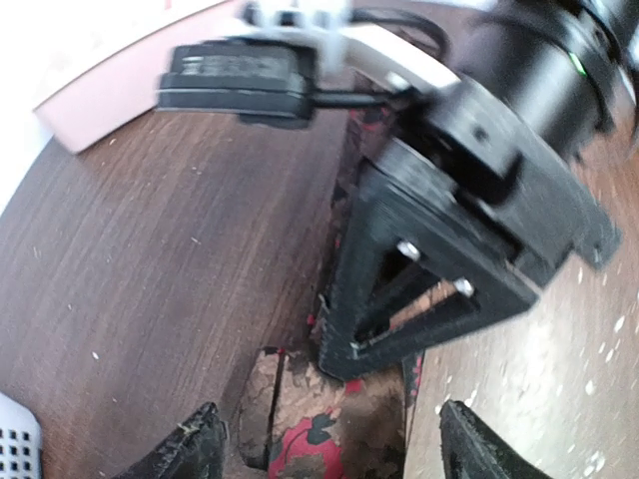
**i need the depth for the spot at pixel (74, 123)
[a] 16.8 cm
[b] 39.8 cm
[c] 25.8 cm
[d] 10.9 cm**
c

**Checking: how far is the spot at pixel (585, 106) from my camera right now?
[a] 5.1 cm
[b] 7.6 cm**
b

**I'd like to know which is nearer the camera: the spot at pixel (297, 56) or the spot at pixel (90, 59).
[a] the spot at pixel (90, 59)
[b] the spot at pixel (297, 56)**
b

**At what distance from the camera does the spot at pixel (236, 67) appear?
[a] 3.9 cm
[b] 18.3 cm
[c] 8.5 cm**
c

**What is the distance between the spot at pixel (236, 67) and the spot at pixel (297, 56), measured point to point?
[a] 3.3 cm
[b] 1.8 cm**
b

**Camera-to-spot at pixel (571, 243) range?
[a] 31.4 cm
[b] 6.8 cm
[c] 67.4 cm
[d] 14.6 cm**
b

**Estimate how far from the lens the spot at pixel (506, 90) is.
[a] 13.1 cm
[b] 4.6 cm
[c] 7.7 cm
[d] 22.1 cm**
c

